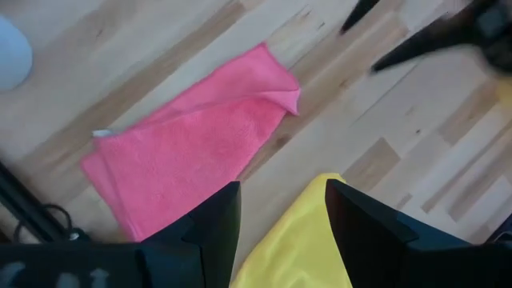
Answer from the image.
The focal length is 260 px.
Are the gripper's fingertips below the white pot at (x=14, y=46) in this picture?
Yes.
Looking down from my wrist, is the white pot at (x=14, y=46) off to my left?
Yes.
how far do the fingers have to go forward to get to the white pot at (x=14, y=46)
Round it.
Approx. 23 cm.
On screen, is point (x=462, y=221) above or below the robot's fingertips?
Below.
